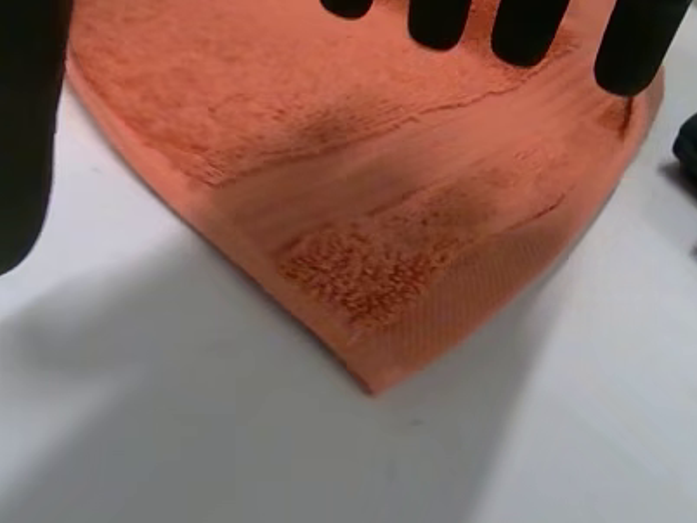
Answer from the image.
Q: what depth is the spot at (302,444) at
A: About 14.5 cm.
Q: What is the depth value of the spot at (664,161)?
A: About 28.6 cm.
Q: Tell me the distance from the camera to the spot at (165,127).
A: About 18.5 cm.
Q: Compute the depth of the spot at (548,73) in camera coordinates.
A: About 29.5 cm.
